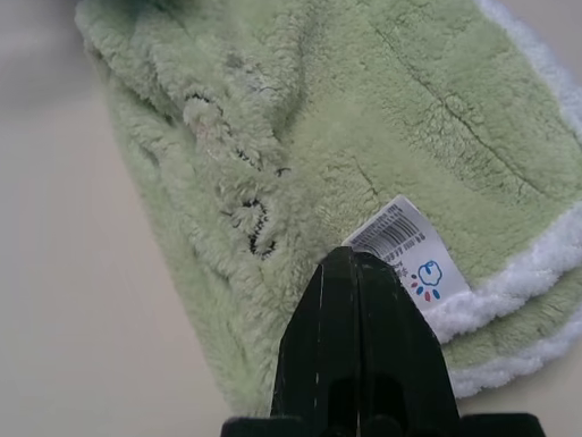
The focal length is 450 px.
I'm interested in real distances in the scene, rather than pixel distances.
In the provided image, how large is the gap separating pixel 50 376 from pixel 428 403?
109 mm

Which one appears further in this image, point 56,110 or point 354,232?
point 56,110

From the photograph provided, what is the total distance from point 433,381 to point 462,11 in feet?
0.410

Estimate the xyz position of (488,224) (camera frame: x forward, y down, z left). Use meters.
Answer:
(0.122, 0.002, -0.055)

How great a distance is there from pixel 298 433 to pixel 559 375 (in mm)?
126

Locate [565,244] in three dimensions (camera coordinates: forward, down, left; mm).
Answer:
(112, 7, -71)

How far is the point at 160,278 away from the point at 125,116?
0.181ft

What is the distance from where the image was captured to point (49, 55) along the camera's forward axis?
0.194m

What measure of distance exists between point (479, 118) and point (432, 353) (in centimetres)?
8.3

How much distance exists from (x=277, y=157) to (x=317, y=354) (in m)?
0.070

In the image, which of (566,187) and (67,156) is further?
(67,156)

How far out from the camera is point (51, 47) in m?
0.196

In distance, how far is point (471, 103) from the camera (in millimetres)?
136

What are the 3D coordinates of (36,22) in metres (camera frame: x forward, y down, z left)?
(0.203, -0.088, 0.114)

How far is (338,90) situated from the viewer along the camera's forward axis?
0.496 feet

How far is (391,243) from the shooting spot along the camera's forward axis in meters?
0.120

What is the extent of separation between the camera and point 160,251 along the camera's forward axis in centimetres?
15.2

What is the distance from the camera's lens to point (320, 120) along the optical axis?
148mm

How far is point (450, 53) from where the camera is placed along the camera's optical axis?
0.473 feet

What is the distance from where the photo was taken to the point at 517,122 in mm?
130
